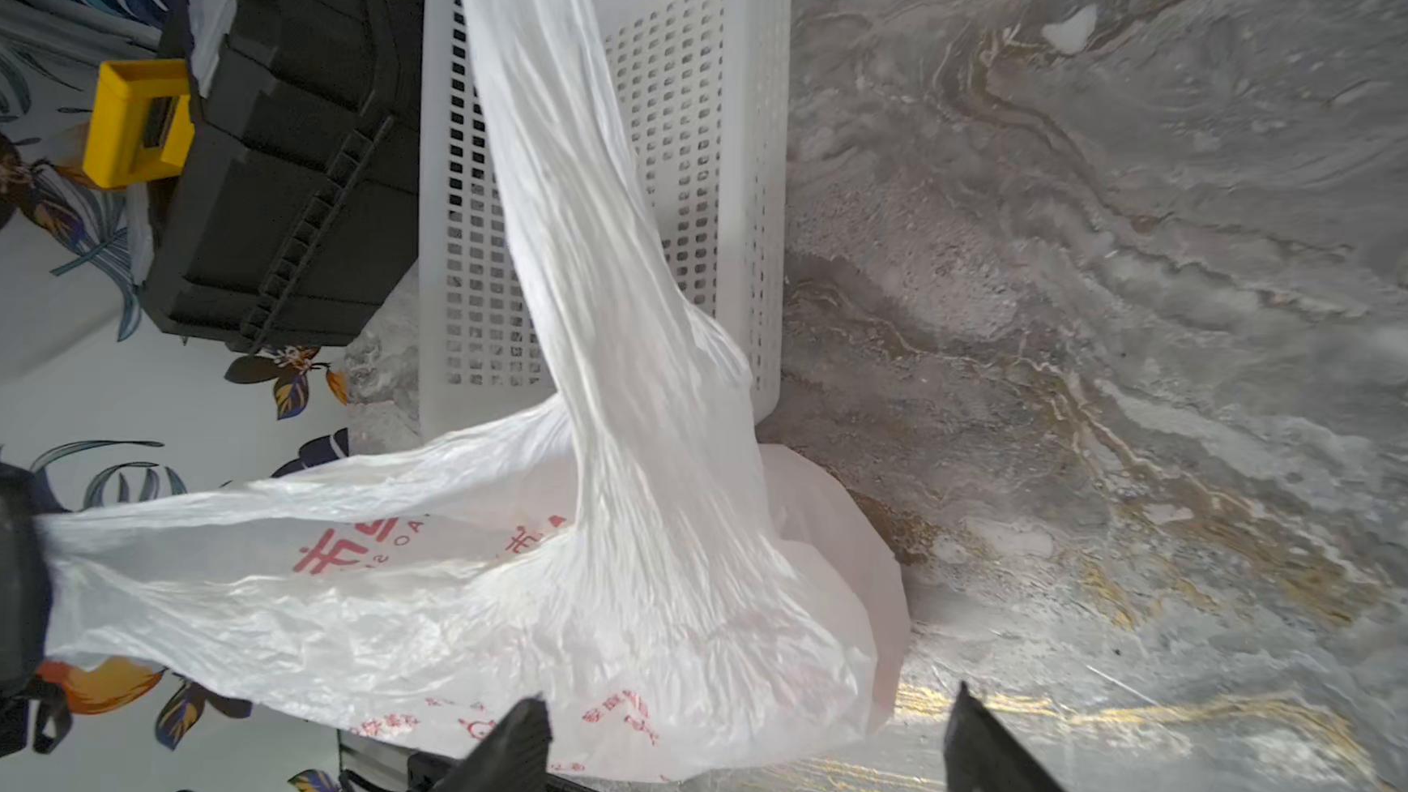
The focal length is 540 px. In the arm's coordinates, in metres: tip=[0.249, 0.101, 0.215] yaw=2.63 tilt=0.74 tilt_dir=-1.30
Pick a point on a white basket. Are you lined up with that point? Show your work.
White basket: at (690, 2)
Going straight down, the gripper lands at: (984, 544)
Error right in the picture ≈ -0.180 m
Error up in the picture ≈ 0.323 m
Picture right, in the arm's axes = (cos(yaw), sin(yaw)) = (cos(2.63), sin(2.63)) = (-0.872, 0.490)
Picture up, in the arm's axes = (-sin(yaw), cos(yaw)) = (-0.490, -0.872)
Move = error right × picture right + error up × picture up = -0.180 × (-0.872, 0.490) + 0.323 × (-0.490, -0.872) = (-0.001, -0.370) m
Target = tip + move = (0.249, 0.101) + (-0.001, -0.370) = (0.248, -0.269) m
Distance to move = √((-0.001)² + (-0.370)²) = 0.370 m
Lined up (within 0.02 m)? 0.370 ≥ 0.02, so no
